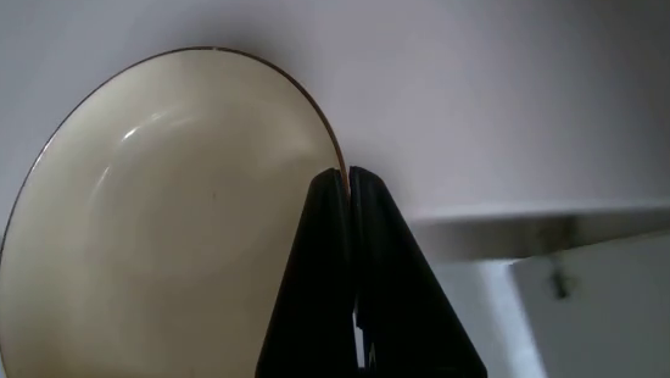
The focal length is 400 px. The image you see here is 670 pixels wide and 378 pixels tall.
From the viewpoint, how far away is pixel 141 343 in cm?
16.2

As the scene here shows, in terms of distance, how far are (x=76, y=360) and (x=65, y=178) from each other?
77mm

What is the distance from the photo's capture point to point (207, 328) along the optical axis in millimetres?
161

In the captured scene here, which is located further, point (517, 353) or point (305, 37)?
point (517, 353)

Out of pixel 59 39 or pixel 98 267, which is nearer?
pixel 98 267

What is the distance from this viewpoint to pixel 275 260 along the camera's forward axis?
0.529ft

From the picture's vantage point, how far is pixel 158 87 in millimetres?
175

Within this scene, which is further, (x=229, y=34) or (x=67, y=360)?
(x=229, y=34)

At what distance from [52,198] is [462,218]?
7.29 inches

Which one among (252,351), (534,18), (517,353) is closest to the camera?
(252,351)

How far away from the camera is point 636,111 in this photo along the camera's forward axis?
188mm

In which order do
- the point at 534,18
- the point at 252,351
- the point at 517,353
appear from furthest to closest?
the point at 517,353, the point at 534,18, the point at 252,351

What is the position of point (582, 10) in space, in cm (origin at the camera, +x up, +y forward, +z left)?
(8.9, 20.4, -12.3)

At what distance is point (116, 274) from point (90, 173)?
4.8 cm

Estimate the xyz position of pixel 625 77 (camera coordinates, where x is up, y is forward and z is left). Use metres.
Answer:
(0.052, 0.193, -0.136)

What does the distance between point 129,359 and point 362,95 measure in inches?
6.43

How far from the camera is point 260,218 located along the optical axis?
0.166m

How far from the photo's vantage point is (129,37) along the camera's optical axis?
243mm

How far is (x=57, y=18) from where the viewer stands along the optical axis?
0.828ft

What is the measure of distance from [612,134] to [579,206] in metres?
0.037

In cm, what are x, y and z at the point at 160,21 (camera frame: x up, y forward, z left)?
(10.5, 24.3, 10.9)

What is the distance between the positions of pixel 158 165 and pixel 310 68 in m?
0.096

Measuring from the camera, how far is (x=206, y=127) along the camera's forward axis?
177mm
